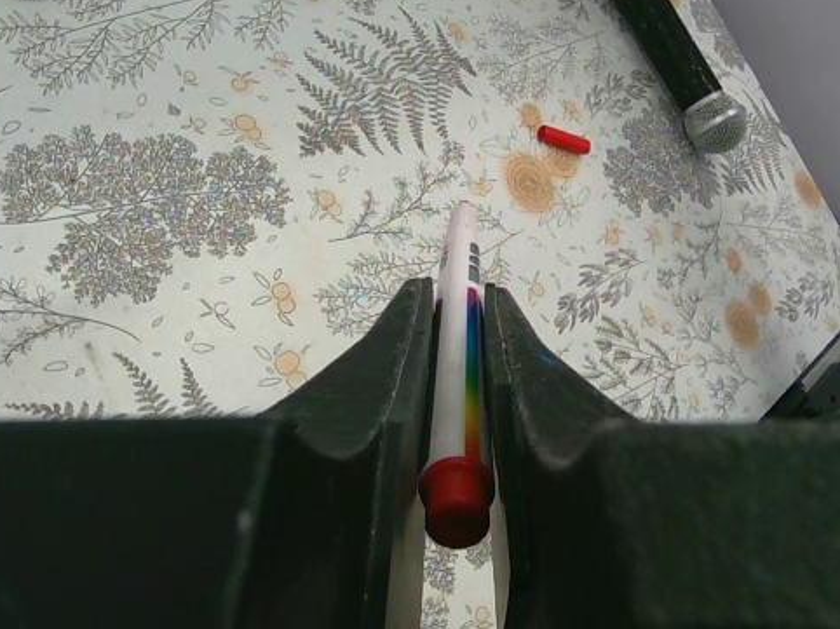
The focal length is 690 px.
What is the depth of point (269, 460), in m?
0.037
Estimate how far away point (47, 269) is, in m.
0.296
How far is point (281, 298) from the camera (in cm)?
34.8
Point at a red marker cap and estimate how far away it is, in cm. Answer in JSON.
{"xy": [551, 136], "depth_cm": 49.5}
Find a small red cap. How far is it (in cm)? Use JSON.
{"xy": [457, 485], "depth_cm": 8.7}
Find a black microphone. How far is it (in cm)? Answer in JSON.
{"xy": [713, 114], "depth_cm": 56.5}
